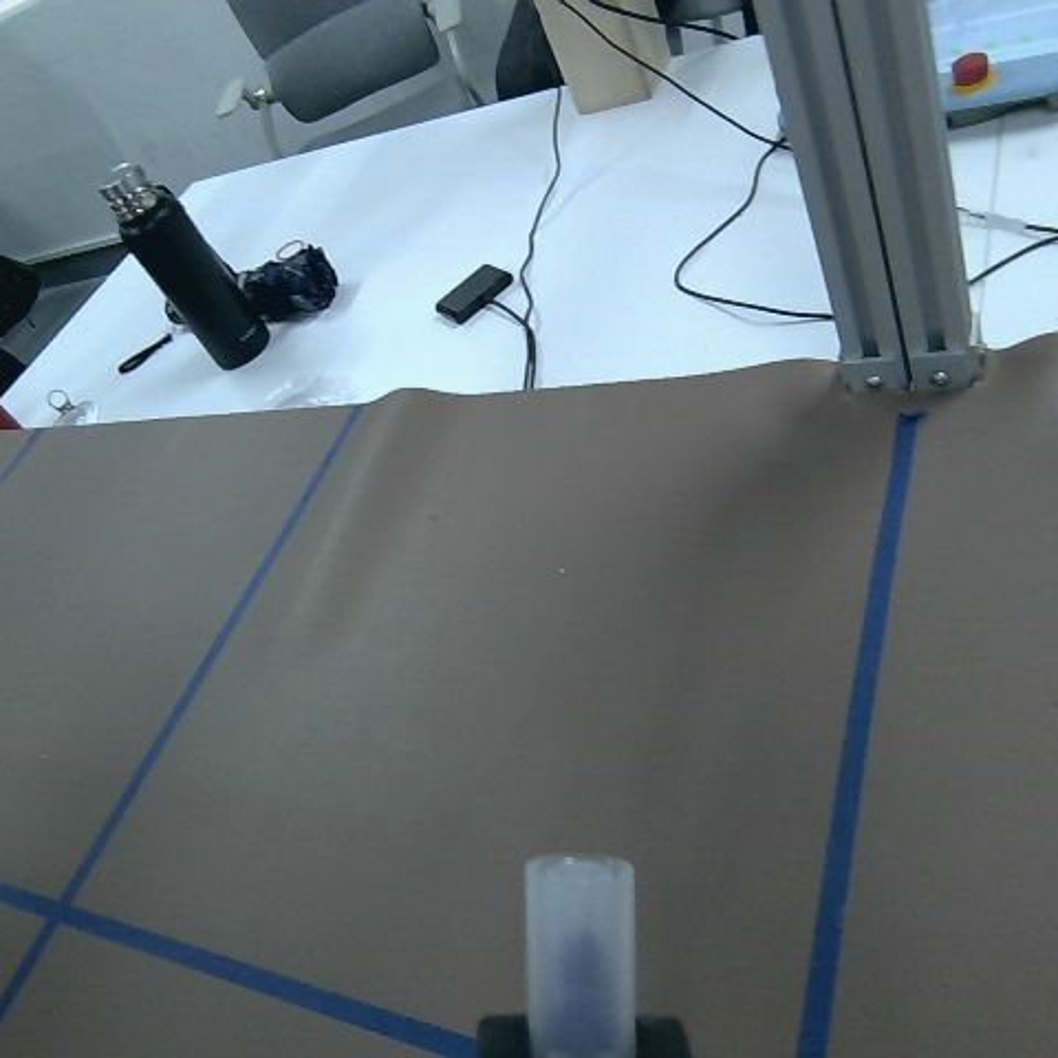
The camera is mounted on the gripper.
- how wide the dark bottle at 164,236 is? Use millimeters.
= 64
